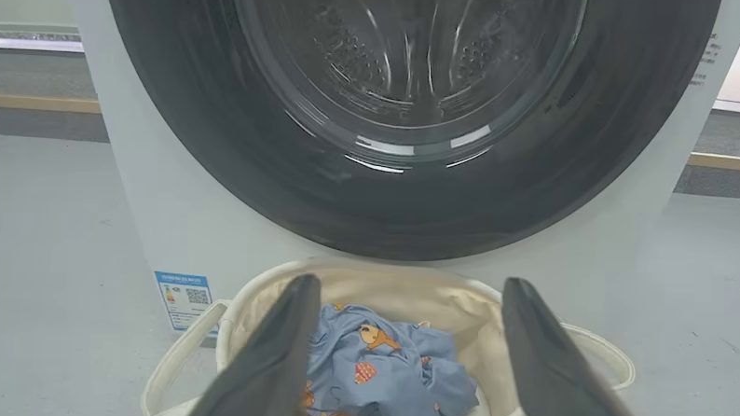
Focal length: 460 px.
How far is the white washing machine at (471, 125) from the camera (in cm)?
46.0
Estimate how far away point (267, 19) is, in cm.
42.5
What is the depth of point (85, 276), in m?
0.797
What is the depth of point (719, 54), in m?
0.403
